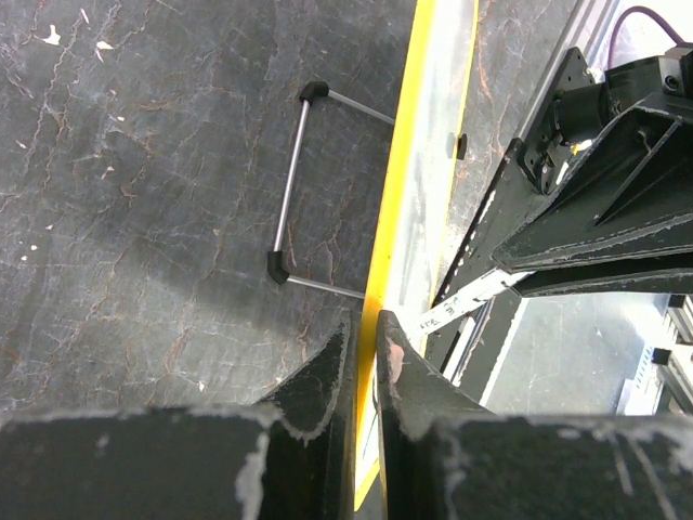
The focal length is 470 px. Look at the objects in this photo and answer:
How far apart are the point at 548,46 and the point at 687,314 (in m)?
0.563

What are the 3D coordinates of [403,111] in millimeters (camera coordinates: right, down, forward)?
(19, -50, 155)

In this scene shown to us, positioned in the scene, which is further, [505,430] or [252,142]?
[252,142]

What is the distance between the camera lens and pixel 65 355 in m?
0.278

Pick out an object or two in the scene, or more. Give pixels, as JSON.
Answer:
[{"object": "wire bracket", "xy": [287, 184]}]

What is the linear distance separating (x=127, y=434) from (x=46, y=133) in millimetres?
293

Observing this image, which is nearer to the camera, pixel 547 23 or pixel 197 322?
pixel 197 322

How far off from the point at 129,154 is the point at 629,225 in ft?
0.901

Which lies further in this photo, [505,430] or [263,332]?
[263,332]

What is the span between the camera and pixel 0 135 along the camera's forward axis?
10.18 inches

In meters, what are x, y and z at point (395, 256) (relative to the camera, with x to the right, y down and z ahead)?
(0.017, -0.001, 0.157)

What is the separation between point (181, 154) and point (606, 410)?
0.681 meters

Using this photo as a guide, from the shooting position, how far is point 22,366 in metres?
0.267

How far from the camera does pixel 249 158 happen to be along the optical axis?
0.340m

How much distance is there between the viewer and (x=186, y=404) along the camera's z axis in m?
0.320

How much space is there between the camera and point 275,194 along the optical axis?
1.156 ft

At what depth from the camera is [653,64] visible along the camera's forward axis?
1.454ft

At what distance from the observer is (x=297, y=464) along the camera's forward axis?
1.60 inches
